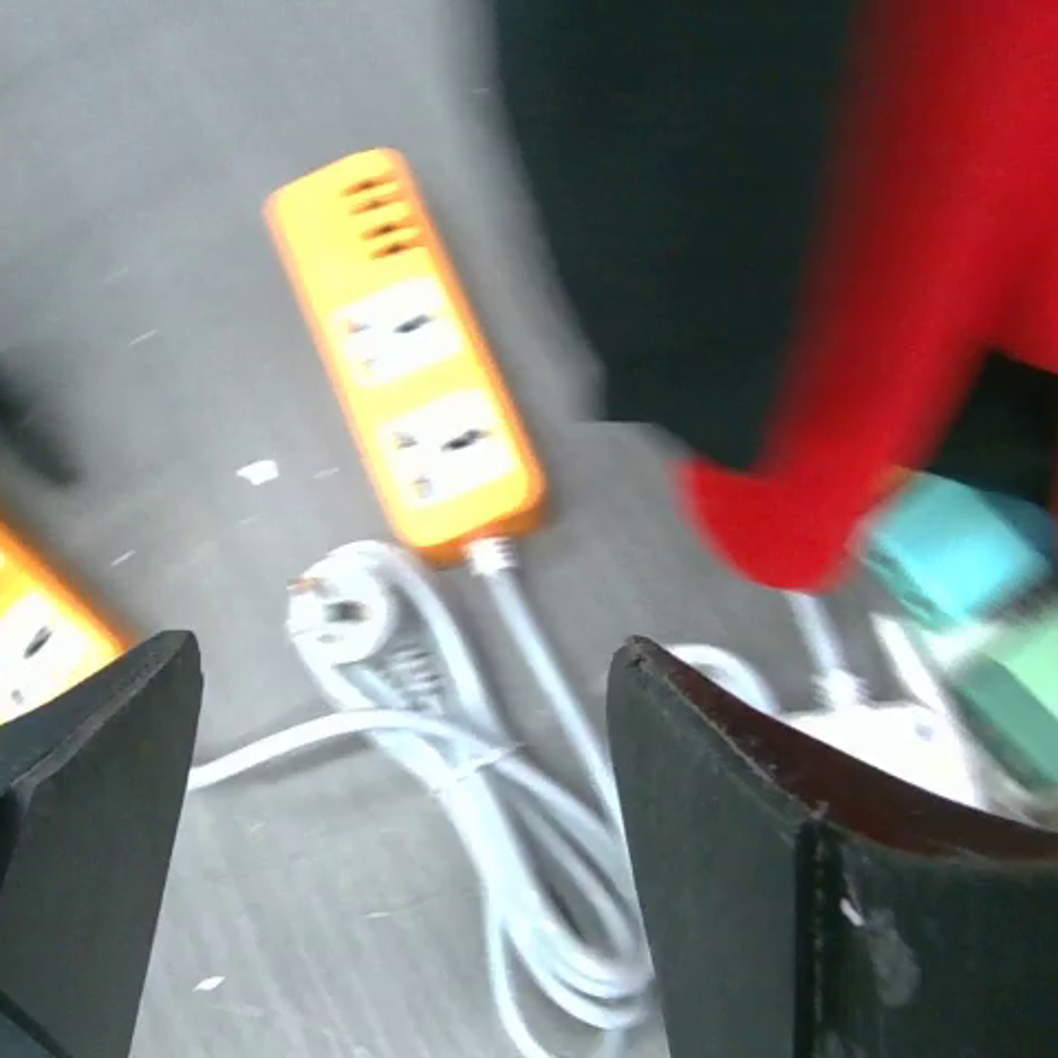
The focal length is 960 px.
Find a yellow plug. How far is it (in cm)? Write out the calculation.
Location: (424, 397)
Endpoints: (335, 388), (477, 326)
Size in pixels = √((477 - 335)² + (388 - 326)²) = 155 px
Actual size ≈ 5.5 cm
Distance from the camera = focal length × actual size / size in pixels = 960 × 5.5 / 155 = 34.1 cm
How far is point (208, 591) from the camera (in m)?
0.361
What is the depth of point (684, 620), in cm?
32.7
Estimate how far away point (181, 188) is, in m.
0.412
